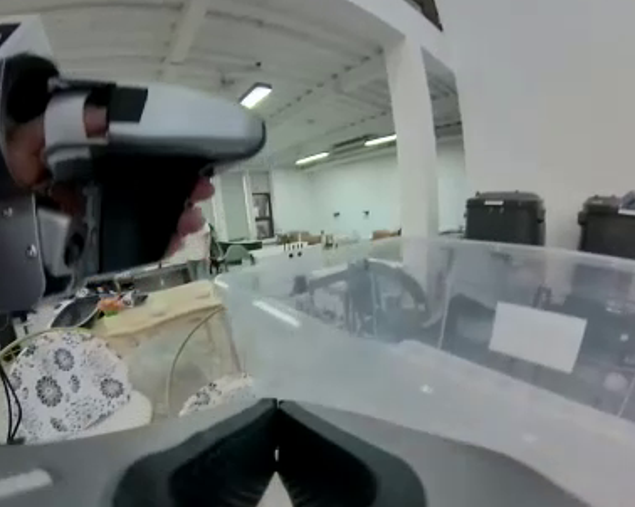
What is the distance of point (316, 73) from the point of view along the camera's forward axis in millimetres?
2581

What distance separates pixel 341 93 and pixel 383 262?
3010 mm

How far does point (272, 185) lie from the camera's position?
5.56 m

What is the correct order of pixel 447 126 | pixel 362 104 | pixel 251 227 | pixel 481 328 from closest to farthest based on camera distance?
1. pixel 481 328
2. pixel 362 104
3. pixel 447 126
4. pixel 251 227

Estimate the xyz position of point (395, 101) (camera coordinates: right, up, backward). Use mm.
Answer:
(646, 1208, -1883)

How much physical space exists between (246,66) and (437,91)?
96.76 inches

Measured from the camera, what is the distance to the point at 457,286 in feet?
1.49

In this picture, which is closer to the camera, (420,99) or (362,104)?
(420,99)

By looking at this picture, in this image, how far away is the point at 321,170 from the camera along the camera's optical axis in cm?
627.8

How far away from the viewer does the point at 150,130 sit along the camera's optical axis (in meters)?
0.09

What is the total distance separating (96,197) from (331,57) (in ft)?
9.77

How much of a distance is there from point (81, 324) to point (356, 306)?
1.55m

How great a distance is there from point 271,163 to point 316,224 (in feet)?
6.19

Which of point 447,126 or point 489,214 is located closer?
point 489,214

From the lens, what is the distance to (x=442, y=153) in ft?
15.34

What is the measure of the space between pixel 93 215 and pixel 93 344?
0.88 metres

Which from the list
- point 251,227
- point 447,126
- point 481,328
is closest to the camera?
point 481,328

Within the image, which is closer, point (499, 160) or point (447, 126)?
point (499, 160)

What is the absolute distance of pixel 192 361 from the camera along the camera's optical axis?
1993 millimetres

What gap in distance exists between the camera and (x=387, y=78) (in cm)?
283.1

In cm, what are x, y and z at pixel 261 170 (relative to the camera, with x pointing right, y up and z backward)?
(-123.3, 190.1, -552.0)

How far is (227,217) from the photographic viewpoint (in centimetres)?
550.6

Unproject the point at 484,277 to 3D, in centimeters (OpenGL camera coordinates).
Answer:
(29.6, -3.8, -41.7)
